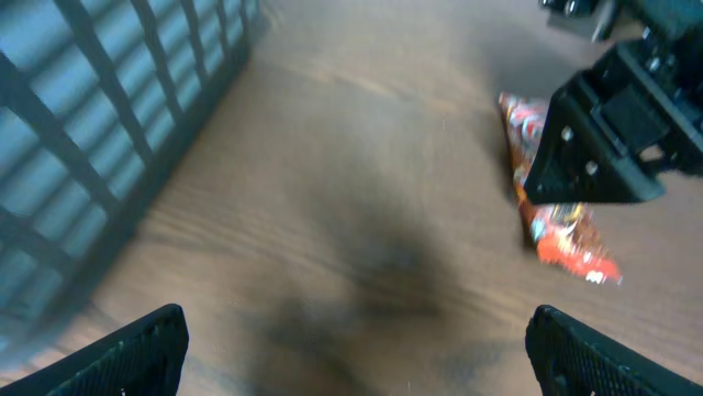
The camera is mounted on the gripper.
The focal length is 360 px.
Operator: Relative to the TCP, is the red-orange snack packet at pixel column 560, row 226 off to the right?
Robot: Yes.
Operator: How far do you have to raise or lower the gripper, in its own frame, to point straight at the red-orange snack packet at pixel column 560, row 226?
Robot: 0.047 m down.
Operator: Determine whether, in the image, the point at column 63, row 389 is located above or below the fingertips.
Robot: Below.
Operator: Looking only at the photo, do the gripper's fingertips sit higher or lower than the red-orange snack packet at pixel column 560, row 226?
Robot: Lower.
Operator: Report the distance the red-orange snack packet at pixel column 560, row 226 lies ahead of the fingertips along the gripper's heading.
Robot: 0.132 m.
